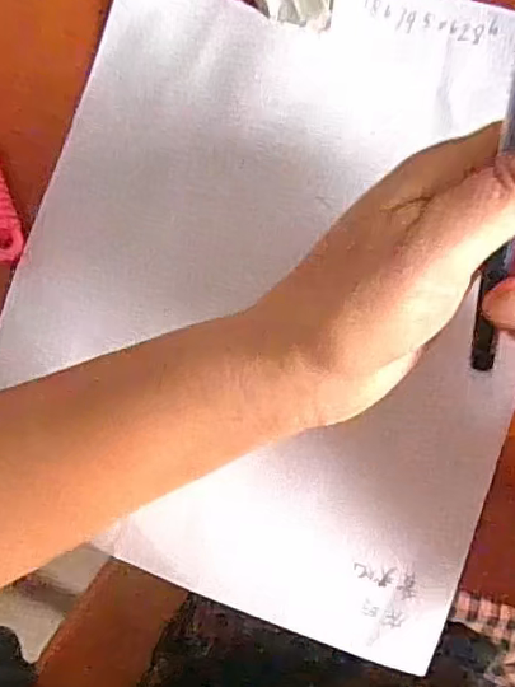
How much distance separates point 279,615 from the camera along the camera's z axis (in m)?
0.316

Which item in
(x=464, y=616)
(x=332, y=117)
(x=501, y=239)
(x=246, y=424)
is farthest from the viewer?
(x=464, y=616)

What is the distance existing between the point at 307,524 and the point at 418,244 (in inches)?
6.40

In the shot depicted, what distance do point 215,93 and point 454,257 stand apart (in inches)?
7.65

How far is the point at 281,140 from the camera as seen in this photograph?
34.5cm

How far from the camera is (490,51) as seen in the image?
34.7cm

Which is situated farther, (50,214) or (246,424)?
(50,214)

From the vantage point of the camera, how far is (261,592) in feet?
1.048

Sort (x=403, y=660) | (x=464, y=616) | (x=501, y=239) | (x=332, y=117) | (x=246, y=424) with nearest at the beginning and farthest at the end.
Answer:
1. (x=501, y=239)
2. (x=246, y=424)
3. (x=403, y=660)
4. (x=332, y=117)
5. (x=464, y=616)

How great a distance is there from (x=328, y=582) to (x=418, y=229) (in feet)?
0.583

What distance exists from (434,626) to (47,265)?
248 mm

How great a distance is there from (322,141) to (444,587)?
21.1cm

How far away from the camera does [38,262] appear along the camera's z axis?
1.165ft

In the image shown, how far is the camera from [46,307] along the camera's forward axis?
1.129 feet

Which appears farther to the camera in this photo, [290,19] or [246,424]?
[290,19]

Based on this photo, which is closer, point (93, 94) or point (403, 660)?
point (403, 660)

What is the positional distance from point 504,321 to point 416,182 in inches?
2.19

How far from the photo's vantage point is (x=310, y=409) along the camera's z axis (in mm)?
238

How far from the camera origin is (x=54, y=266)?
351 mm

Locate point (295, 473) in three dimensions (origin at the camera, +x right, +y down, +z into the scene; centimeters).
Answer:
(1.8, 6.2, 32.8)

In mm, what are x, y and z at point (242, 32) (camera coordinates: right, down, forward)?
(-7, -151, 364)

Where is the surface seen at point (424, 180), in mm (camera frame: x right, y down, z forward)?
(49, -47, 213)

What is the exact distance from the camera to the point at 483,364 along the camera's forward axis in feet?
0.846
